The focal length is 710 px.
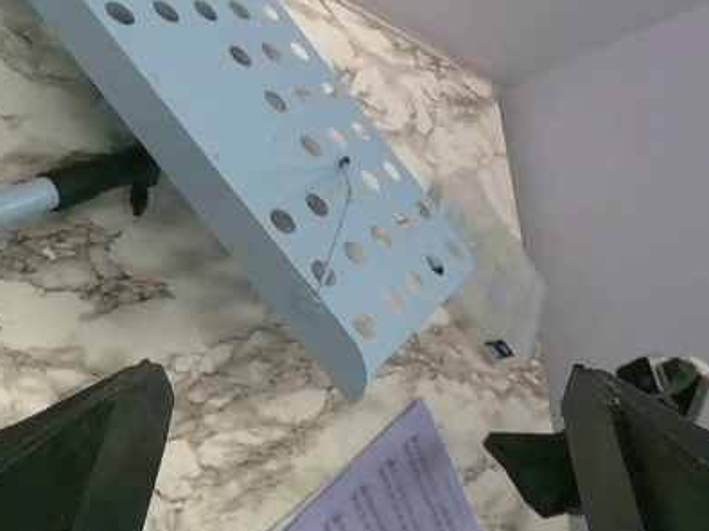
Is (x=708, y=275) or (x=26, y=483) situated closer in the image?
(x=26, y=483)

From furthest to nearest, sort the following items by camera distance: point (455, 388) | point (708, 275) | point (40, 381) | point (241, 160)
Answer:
1. point (708, 275)
2. point (455, 388)
3. point (241, 160)
4. point (40, 381)

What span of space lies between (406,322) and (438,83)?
1.537 feet

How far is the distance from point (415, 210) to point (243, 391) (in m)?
0.205

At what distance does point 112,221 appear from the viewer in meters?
0.490

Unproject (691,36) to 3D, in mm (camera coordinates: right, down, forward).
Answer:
(420, -285, 858)

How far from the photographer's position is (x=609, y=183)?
2.983 feet

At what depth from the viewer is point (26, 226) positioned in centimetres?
44.5

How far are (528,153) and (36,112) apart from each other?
695 mm

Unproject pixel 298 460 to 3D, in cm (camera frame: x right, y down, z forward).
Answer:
(-4.4, 15.7, 56.2)

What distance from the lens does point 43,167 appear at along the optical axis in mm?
464

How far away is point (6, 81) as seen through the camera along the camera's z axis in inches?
18.07

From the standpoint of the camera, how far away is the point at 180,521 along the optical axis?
0.473 meters

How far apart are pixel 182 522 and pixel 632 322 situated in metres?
0.623

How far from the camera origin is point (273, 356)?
57.0 cm

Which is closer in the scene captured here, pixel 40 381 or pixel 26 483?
pixel 26 483

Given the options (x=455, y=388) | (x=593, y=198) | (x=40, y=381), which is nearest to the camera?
(x=40, y=381)

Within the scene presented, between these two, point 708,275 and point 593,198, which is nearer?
point 708,275

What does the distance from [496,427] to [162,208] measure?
1.522 feet

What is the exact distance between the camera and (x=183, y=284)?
20.55 inches

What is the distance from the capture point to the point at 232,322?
0.546 meters

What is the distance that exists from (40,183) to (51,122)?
82mm

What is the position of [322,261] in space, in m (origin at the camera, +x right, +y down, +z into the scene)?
(-0.021, -0.003, 0.468)
